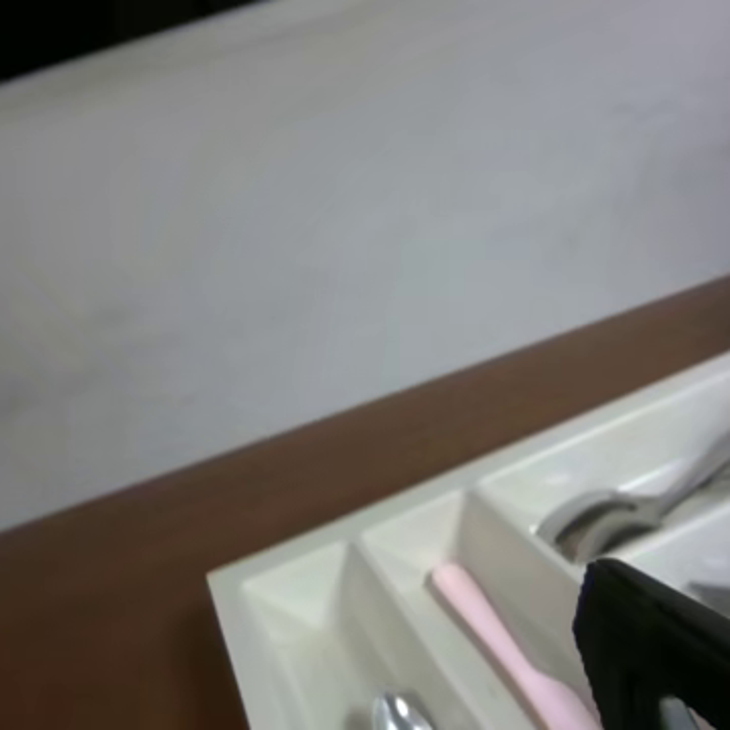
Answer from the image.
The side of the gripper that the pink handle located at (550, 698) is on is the right.
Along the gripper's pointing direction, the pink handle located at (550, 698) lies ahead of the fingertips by 14 cm.
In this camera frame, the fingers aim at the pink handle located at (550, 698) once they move down.
